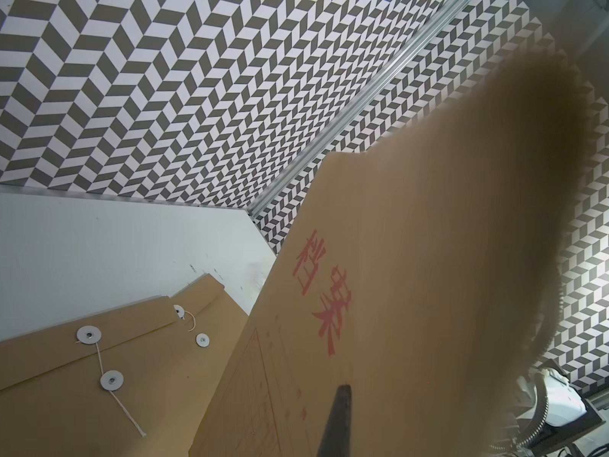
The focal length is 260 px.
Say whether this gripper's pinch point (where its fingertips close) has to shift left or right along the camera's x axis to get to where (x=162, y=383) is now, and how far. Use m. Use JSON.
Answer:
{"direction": "left", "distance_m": 0.218}

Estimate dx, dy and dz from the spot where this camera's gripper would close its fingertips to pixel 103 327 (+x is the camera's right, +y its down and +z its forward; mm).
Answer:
(-288, 74, 297)

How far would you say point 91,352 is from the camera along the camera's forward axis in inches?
14.25

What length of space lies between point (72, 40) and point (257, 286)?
506 mm

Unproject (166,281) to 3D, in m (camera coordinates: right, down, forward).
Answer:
(-0.251, 0.096, 0.509)

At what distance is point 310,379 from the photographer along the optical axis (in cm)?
11.6

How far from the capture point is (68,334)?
0.36m

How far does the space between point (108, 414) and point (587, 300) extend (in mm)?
979

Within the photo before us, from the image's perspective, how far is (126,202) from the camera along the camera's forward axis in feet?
1.80

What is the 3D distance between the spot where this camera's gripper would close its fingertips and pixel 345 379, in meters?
0.005

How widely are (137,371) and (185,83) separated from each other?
1.369 feet

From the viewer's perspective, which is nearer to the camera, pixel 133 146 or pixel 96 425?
pixel 96 425

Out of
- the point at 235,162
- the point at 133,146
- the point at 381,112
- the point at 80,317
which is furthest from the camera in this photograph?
the point at 381,112

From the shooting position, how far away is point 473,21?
0.65 meters

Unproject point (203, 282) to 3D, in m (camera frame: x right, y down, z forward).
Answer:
(-0.206, 0.108, 0.560)

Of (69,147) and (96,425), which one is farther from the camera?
(69,147)

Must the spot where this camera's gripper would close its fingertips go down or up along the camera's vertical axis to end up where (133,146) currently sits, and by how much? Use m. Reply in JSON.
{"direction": "up", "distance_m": 0.187}

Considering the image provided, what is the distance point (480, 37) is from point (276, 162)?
0.63 metres

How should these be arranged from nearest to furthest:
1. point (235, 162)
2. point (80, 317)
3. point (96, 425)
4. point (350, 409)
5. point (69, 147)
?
point (350, 409) → point (96, 425) → point (80, 317) → point (69, 147) → point (235, 162)

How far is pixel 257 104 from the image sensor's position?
57.9cm

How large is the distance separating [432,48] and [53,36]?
763mm

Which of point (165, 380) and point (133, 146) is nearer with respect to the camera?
point (165, 380)

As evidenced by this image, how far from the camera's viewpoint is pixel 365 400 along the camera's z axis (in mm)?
75

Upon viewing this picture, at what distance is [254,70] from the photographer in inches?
20.11

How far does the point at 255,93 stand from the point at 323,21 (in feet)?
0.59

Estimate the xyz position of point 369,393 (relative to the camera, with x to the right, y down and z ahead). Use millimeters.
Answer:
(20, 48, 75)

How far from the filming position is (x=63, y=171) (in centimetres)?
46.9
